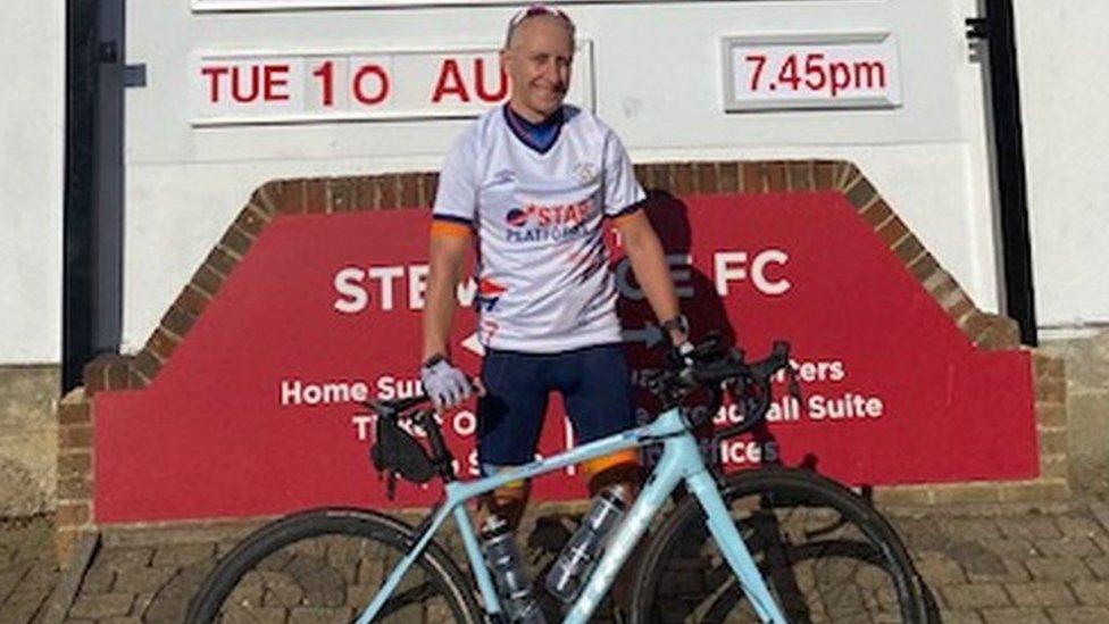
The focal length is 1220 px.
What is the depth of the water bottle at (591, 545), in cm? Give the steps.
Opposite edges: (621, 486), (556, 600)
True size ≈ 35.2 cm
Size in pixels = √((621 − 556)² + (600 − 486)²) = 131 px
Distance = focal length × true size ÷ size in pixels = 1220 × 35.2 ÷ 131 = 327.8 cm
